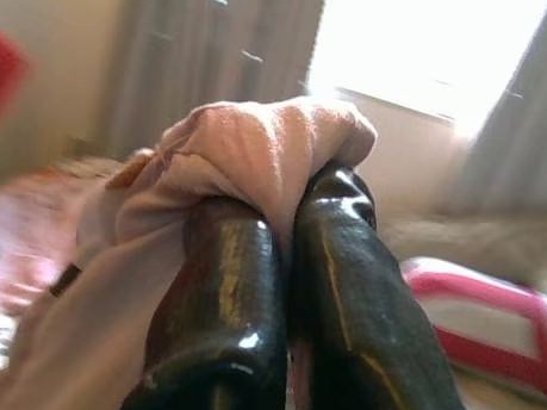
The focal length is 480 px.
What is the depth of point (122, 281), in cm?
11.1
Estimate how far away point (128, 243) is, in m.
0.11
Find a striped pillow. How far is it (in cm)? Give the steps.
Position in the image: (520, 327)
Endpoints: (508, 386), (534, 289)
Size in pixels = √((534 - 508)² + (386 - 289)²) = 100 px
Physical size ≈ 21.0 cm
Depth = focal length · physical size / size in pixels = 480 · 21.0 / 100 = 100.8 cm
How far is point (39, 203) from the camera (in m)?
1.07
